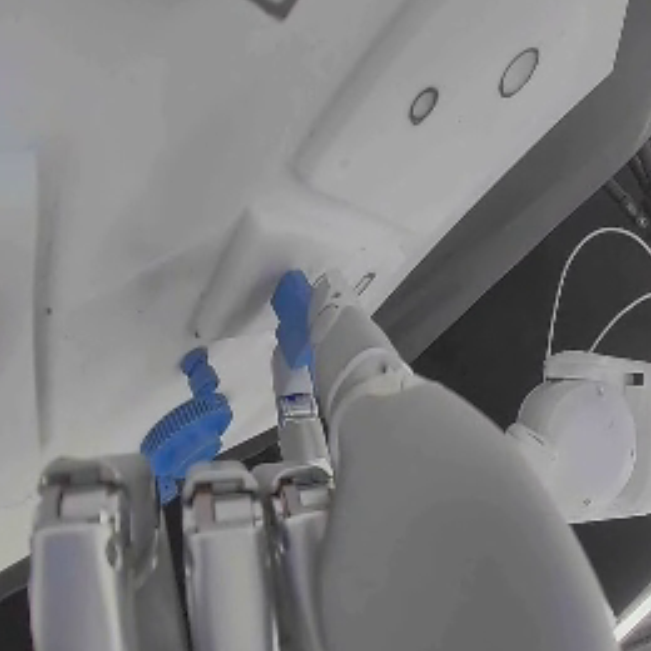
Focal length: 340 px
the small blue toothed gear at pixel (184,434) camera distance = 0.18 metres
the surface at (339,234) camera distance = 0.15 metres
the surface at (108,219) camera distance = 0.08 metres
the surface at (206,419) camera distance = 0.19 metres
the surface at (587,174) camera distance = 0.34 metres
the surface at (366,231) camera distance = 0.16 metres
